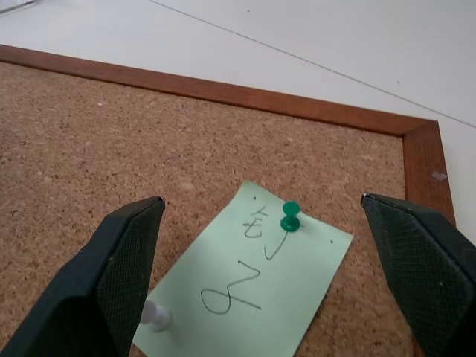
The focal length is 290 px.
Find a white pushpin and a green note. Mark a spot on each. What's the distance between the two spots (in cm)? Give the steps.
White pushpin: at (153, 317), depth ≈ 9.3 cm
Green note: at (253, 291), depth ≈ 10.3 cm
Offset in the image plane ≈ 3.3 cm
Depth offset = 10.3 - 9.3 = 1.0 cm
Distance = √(offset in the image plane² + depth offset²) = √(3.3² + 1.0²) = 3.4 cm
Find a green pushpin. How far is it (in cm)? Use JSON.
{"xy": [290, 217], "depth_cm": 12.0}
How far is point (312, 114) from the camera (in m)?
0.164
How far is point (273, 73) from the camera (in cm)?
22.1
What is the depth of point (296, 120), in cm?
16.4
